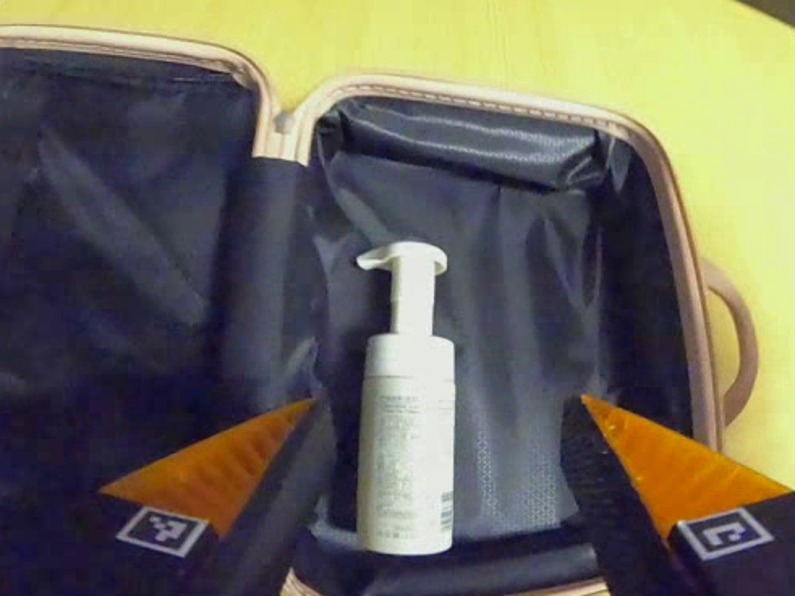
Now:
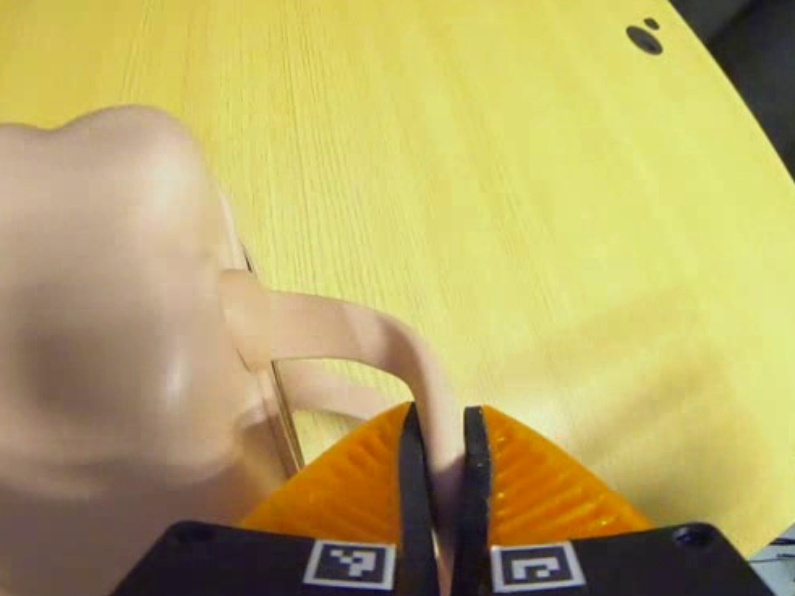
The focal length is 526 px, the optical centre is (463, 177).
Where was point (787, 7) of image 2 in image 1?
out of view
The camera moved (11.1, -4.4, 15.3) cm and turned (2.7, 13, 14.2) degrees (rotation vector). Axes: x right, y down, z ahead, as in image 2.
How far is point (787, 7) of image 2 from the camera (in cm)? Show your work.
Same point in image 1: out of view, so can't triangulate
Estimated depth ≈ 75.9 cm
